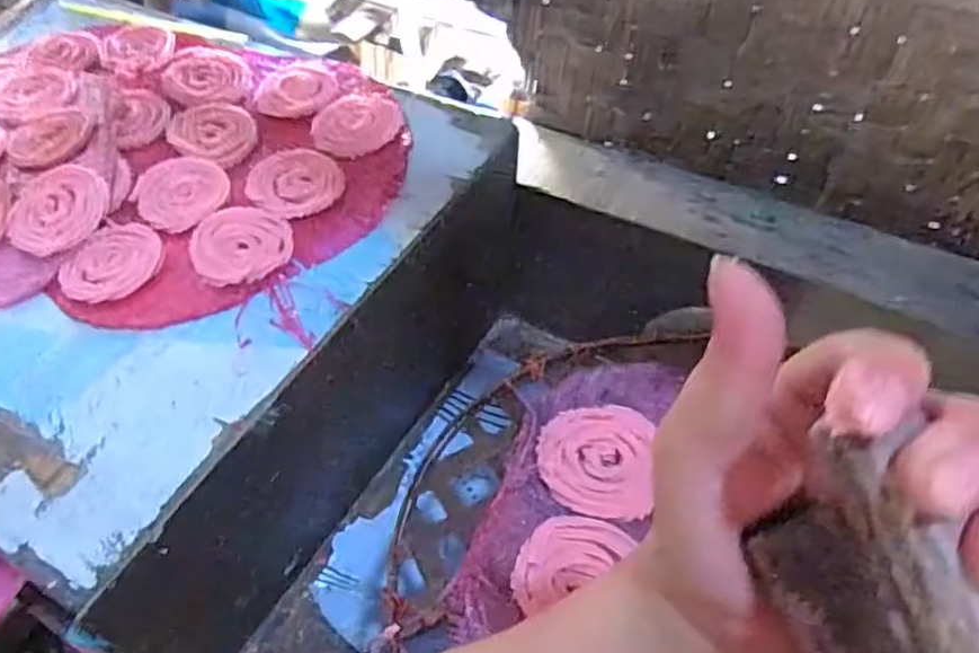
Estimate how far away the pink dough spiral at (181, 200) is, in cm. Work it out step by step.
Endpoints: (131, 195), (229, 195)
True size ≈ 8.3 cm
Size in pixels = 229 − 131 = 98 px
Focal length ≈ 720 px
Depth = focal length × true size / size in pixels = 720 × 8.3 / 98 = 61.0 cm
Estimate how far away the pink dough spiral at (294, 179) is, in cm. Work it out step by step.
Endpoints: (244, 184), (345, 184)
True size ≈ 8.5 cm
Size in pixels = 345 − 244 = 101 px
Depth = focal length × true size / size in pixels = 720 × 8.5 / 101 = 60.6 cm
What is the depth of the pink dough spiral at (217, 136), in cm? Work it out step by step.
Endpoints: (165, 135), (258, 135)
True size ≈ 8.4 cm
Size in pixels = 258 − 165 = 93 px
Depth = focal length × true size / size in pixels = 720 × 8.4 / 93 = 65.0 cm
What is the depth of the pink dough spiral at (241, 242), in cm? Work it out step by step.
Endpoints: (188, 246), (294, 246)
True size ≈ 8.3 cm
Size in pixels = 294 − 188 = 106 px
Depth = focal length × true size / size in pixels = 720 × 8.3 / 106 = 56.4 cm
